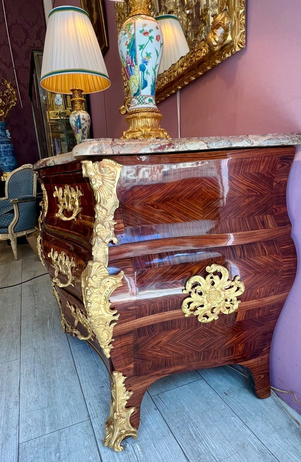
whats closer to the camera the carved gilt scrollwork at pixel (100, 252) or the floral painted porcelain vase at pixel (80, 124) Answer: The carved gilt scrollwork, I think.
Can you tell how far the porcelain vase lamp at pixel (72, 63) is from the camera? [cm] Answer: I'd say 147.7 cm.
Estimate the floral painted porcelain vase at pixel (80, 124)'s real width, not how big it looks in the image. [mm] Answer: My estimate is 102 mm.
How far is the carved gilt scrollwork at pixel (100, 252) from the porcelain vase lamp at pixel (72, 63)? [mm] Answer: roughly 1042 mm
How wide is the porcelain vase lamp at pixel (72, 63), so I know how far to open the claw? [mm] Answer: roughly 286 mm
